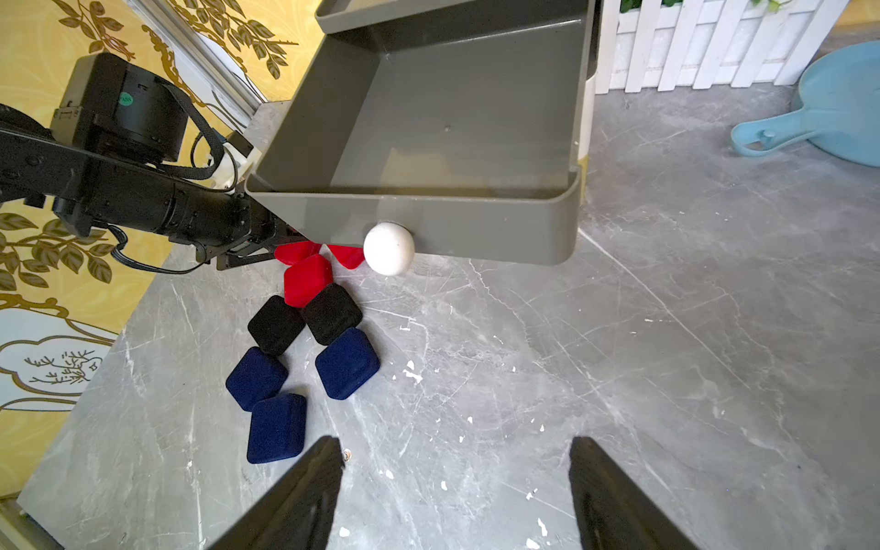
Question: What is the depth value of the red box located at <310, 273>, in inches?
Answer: About 15.7 in from the camera.

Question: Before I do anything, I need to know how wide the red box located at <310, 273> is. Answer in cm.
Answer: About 6.9 cm.

